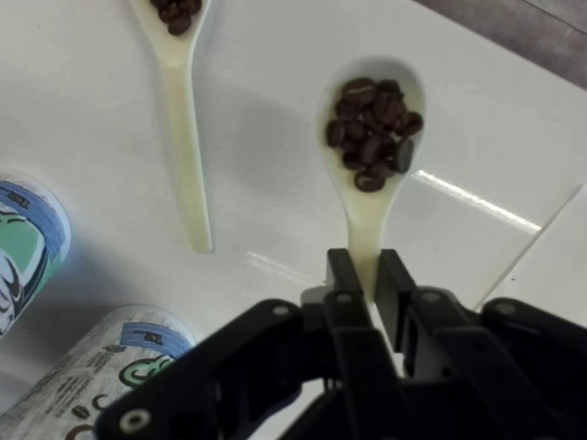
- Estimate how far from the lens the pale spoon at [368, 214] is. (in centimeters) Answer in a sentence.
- Seen from the camera, the pale spoon at [368, 214] lies at a depth of 17.3 cm.
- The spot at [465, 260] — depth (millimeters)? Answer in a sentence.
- The range from the camera to the spot at [465, 260] is 231 mm.
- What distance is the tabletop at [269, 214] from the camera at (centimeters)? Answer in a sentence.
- The z-distance from the camera to the tabletop at [269, 214] is 22.4 cm.
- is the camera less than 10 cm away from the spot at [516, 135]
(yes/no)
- No
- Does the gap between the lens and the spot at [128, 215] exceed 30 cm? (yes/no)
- No
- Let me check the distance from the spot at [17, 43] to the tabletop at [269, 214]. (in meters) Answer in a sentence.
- The Euclidean distance from the spot at [17, 43] to the tabletop at [269, 214] measures 0.136 m.
